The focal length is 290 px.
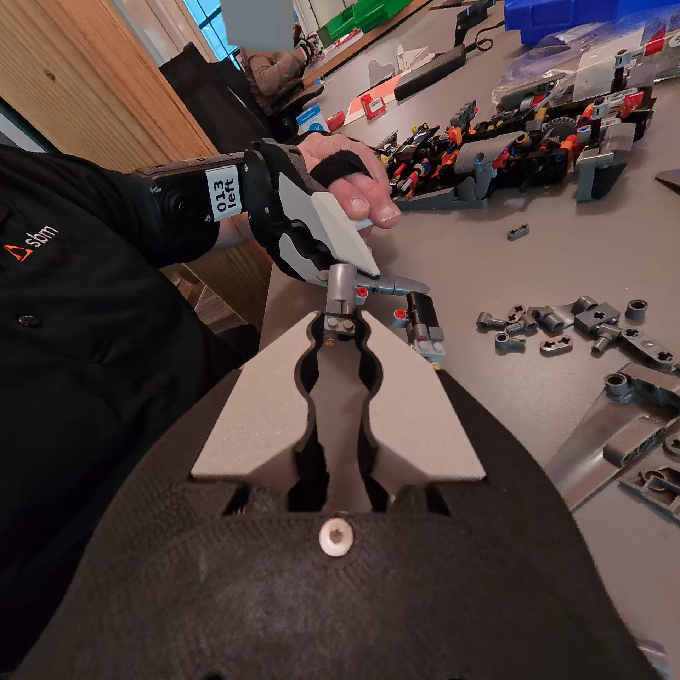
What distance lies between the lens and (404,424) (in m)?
0.07

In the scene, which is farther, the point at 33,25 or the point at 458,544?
the point at 33,25

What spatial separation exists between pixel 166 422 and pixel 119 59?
1.908 ft

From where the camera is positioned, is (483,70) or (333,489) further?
(483,70)

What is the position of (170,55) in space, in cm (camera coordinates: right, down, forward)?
(-215.0, -361.1, 362.0)

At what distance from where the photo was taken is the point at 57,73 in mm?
417

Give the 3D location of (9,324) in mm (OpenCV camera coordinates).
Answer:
(-236, -11, 203)

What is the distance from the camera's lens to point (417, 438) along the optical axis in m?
0.07

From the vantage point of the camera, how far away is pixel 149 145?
490 mm

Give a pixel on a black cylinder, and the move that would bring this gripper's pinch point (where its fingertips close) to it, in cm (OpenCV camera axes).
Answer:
[423, 316], offset (4.5, 0.2, 0.4)

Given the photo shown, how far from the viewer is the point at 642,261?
0.16m

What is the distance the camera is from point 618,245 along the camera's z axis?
0.579ft

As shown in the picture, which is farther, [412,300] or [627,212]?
[627,212]

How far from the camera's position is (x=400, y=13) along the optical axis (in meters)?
1.25

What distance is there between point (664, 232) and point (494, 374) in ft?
0.43

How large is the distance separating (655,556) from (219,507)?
0.15 m

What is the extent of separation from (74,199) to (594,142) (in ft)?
1.49

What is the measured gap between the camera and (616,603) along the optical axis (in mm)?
100
